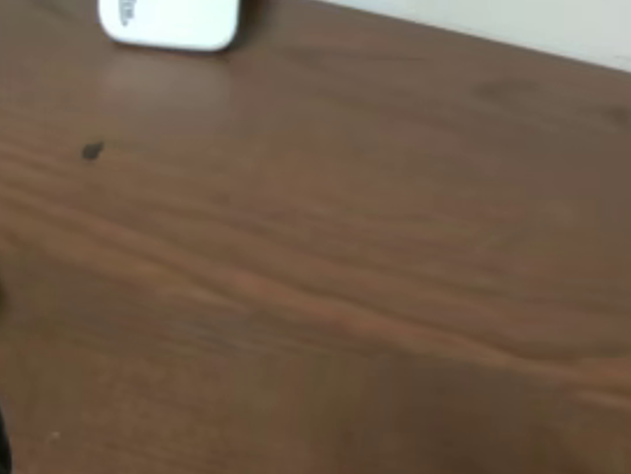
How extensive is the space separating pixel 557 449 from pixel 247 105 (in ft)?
0.867

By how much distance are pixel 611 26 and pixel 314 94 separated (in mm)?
241

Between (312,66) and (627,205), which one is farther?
(312,66)

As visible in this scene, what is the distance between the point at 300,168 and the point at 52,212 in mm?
126

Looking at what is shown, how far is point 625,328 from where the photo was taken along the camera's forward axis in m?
0.338

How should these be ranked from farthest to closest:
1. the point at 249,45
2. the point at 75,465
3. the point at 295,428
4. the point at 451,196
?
the point at 249,45, the point at 451,196, the point at 295,428, the point at 75,465

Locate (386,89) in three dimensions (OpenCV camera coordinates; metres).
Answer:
(0.047, -0.097, 0.485)

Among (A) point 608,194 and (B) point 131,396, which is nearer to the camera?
(B) point 131,396

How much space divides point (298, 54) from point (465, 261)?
217 millimetres

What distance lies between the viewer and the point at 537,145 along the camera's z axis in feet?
1.492

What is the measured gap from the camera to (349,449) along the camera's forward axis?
0.275 meters

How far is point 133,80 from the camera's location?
45.8cm

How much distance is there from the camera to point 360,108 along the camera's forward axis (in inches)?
18.22

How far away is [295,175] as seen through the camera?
0.402 m

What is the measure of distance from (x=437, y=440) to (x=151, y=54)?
1.040 ft

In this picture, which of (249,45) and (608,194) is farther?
(249,45)

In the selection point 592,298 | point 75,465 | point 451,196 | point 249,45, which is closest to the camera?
point 75,465

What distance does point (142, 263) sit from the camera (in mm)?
338

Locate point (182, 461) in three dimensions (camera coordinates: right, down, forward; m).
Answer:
(-0.044, 0.075, 0.265)

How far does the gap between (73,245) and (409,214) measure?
16.2 cm

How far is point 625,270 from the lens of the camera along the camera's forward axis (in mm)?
369

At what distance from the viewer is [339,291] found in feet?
1.107

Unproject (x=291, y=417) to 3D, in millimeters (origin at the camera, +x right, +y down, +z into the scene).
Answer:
(-8, 65, 284)
